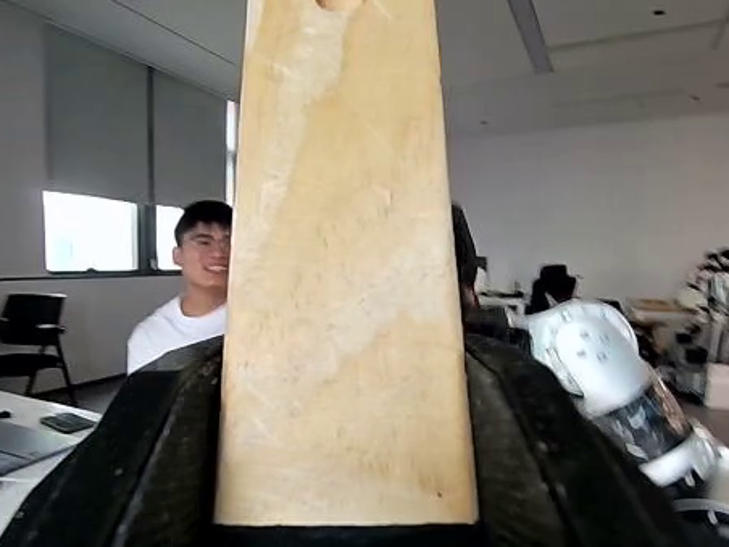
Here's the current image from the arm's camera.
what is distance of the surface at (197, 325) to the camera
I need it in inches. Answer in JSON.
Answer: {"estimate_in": 46}
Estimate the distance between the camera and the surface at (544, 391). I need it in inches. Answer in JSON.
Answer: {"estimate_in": 3}
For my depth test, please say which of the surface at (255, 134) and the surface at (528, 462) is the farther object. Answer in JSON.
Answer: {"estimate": "surface at (255, 134)"}
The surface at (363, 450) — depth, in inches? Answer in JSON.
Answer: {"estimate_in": 3}
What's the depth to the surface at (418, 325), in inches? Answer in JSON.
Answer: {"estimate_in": 3}
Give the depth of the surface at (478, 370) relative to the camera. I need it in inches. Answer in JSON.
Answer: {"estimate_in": 3}
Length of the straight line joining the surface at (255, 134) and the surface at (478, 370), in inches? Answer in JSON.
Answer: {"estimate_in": 2}
